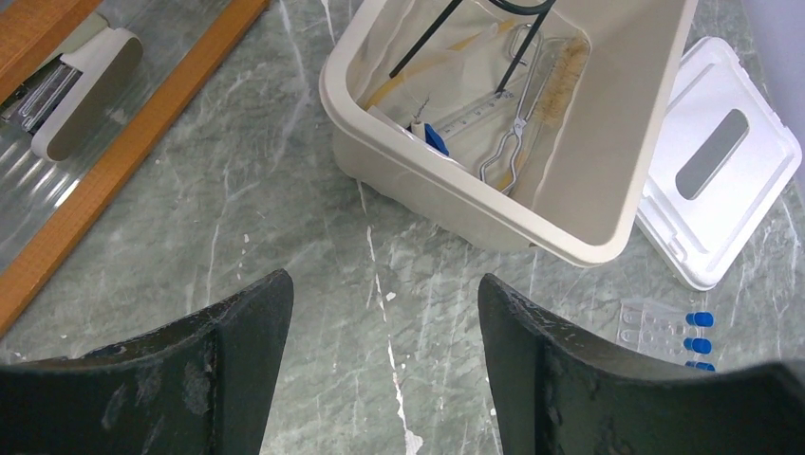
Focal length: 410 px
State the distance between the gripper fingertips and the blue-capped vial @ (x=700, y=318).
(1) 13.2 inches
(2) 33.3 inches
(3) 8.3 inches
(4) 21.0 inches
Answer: 1
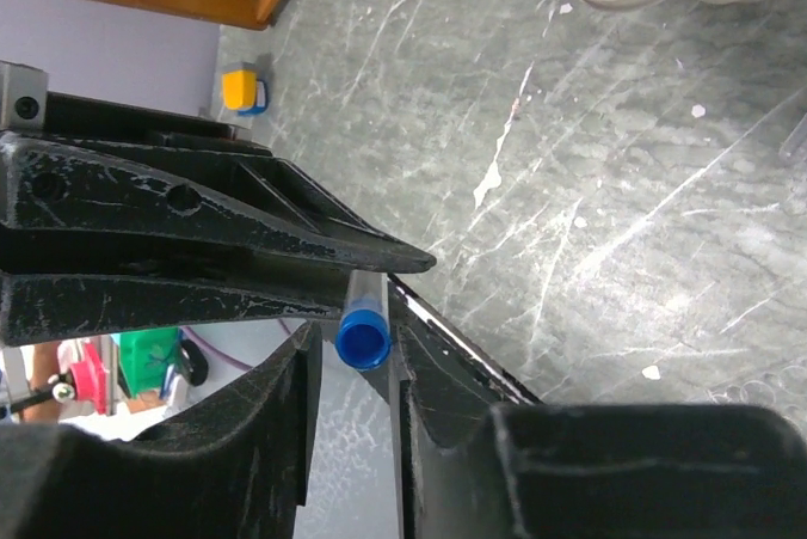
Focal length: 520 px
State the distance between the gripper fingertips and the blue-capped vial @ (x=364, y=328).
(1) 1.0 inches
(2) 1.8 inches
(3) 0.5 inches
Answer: 1
